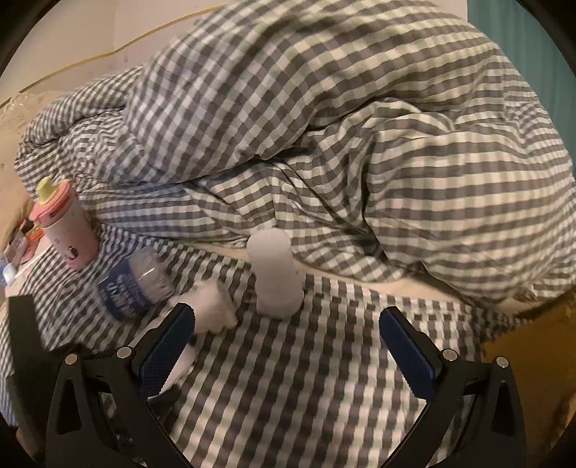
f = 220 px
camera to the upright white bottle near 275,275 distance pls 0.167 meters
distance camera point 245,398 0.156 meters
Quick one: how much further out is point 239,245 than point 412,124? 0.151 meters
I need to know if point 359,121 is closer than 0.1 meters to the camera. no
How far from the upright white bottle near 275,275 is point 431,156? 0.154 meters
